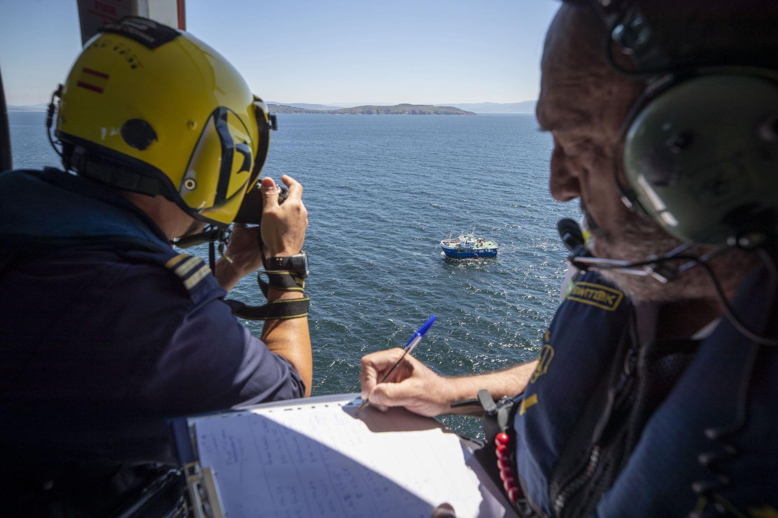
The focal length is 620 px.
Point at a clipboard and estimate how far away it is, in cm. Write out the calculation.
Pixel: (330, 463)
Opposite edges: (176, 449), (500, 489)
Apparent span = √((500 − 176)² + (489 − 449)²) = 326 px
True span ≈ 27.1 cm
Depth = focal length × true span / apparent span = 620 × 27.1 / 326 = 51.5 cm
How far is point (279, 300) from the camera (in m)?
0.701
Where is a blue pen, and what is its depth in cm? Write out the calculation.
Pixel: (406, 351)
Opposite edges: (354, 414), (434, 315)
Apparent span = √((434 − 354)² + (414 − 315)²) = 127 px
True span ≈ 13.9 cm
Depth = focal length × true span / apparent span = 620 × 13.9 / 127 = 67.9 cm
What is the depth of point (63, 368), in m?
0.506
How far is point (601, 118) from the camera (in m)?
0.408
